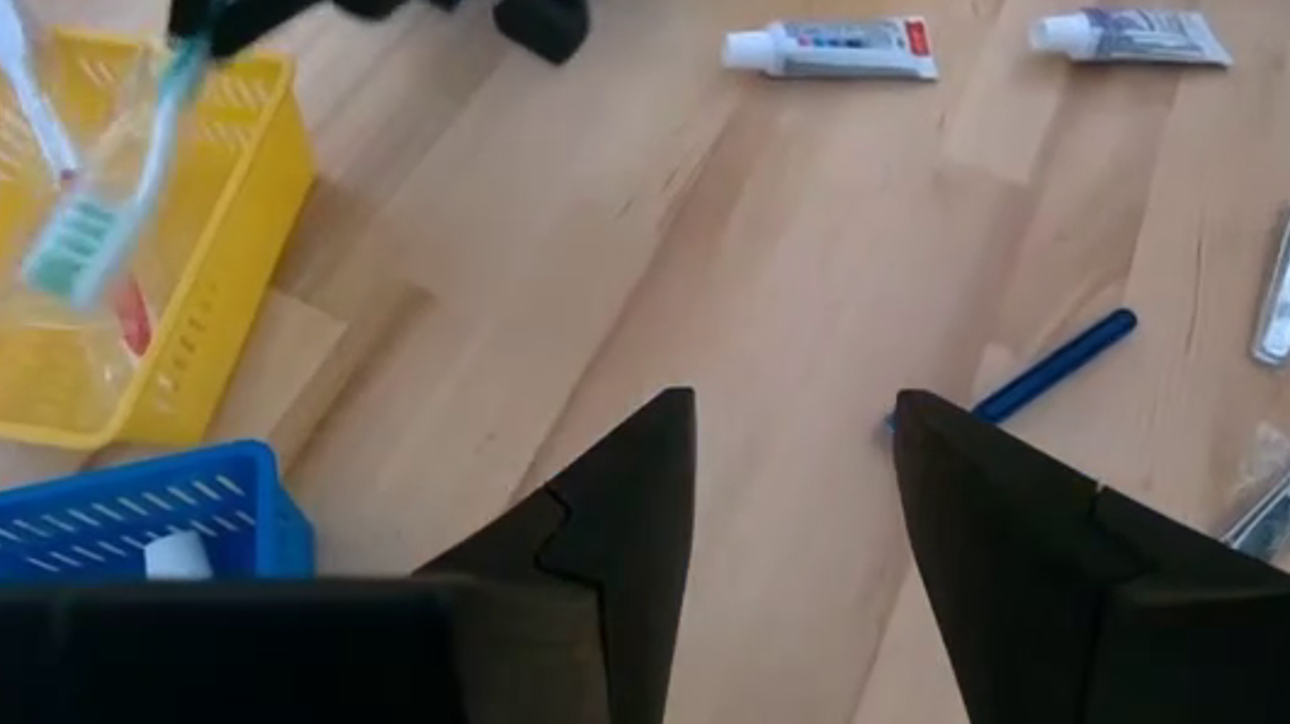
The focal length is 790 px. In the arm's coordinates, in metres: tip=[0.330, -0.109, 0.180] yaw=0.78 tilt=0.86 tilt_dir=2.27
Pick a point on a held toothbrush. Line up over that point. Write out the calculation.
Held toothbrush: at (78, 246)
Spot straight below the gripper: (710, 611)
Gap right in the image ≈ -0.221 m
Gap up in the image ≈ 0.106 m
Image right, in the arm's axes = (cos(yaw), sin(yaw)) = (cos(0.78), sin(0.78)) = (0.711, 0.703)
Image up, in the arm's axes = (-sin(yaw), cos(yaw)) = (-0.703, 0.711)
Move = gap right × image right + gap up × image up = -0.221 × (0.711, 0.703) + 0.106 × (-0.703, 0.711) = (-0.232, -0.080) m
New position = tip + move = (0.330, -0.109) + (-0.232, -0.080) = (0.098, -0.189) m
Length of the move = √((-0.232)² + (-0.080)²) = 0.245 m
Lined up already (within 0.02 m)? 0.245 ≥ 0.02, so no
